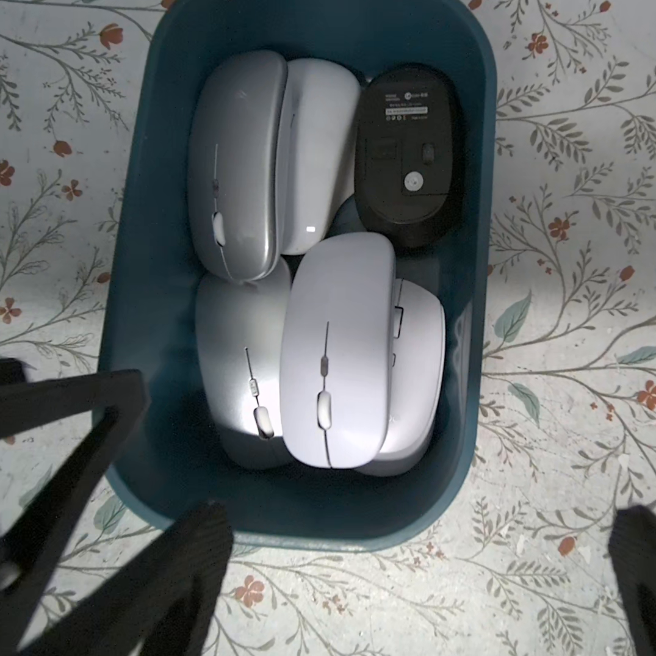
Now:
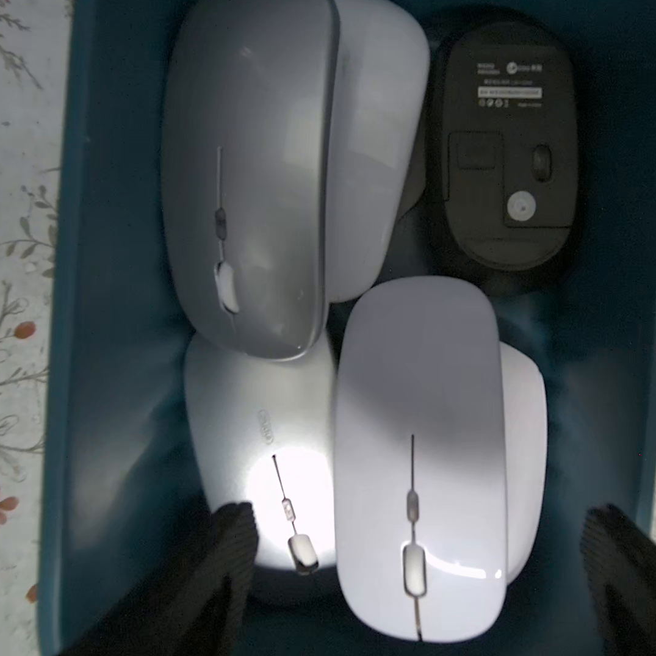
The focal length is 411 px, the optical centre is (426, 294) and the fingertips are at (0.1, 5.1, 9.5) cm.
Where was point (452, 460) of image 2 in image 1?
[352, 338]
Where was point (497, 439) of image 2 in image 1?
[382, 327]
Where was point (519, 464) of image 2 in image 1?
[413, 361]
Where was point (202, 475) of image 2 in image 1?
[202, 369]
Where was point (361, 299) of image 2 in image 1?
[310, 249]
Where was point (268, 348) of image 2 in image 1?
[243, 270]
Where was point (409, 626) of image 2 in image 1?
[321, 453]
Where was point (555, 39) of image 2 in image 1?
[438, 76]
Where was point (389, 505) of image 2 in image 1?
[311, 369]
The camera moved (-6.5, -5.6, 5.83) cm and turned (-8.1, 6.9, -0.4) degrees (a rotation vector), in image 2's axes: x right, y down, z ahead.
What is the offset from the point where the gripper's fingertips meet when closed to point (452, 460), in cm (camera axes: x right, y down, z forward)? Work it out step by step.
Match in image 1: (352, 338)
Lens distortion: small
Without the rotation = (352, 338) rotated by (8.1, -6.9, 0.4) degrees = (300, 279)
Disparity in y = 279 - 460 = -181 px
Pixels from centre = 279 - 294 = -15 px
Depth = (focal length × move down - pixels from centre × move ahead) / disparity = (411 × (-5.6) - (-15) × 5.83) / (-181) = (-2301.6 - (-87.45)) / (-181) = -2214.15 / (-181) = 12.2 cm
Right of the camera ≈ 0.8 cm
Down from the camera ≈ 4.6 cm
Offset = (right, down, depth) - fingertips = (0.8, 4.6, 12.2) - (0.1, 5.1, 9.5) = (0.7, -0.5, 2.7) cm
Would closing now pinch that exact spot? no
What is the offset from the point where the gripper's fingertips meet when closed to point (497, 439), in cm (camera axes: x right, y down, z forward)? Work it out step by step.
Match in image 1: (382, 327)
Lens distortion: small
Without the rotation = (382, 327) rotated by (8.1, -6.9, 0.4) degrees = (331, 268)
Disparity in y = 268 - 439 = -171 px
Pixels from centre = 268 - 294 = -26 px
Depth = (focal length × move down - pixels from centre × move ahead) / disparity = (411 × (-5.6) - (-26) × 5.83) / (-171) = (-2301.6 - (-151.58)) / (-171) = -2150.02 / (-171) = 12.6 cm
Right of the camera ≈ 2.2 cm
Down from the camera ≈ 4.1 cm
Offset = (right, down, depth) - fingertips = (2.2, 4.1, 12.6) - (0.1, 5.1, 9.5) = (2.1, -1.0, 3.1) cm
Would closing now pinch that exact spot? no
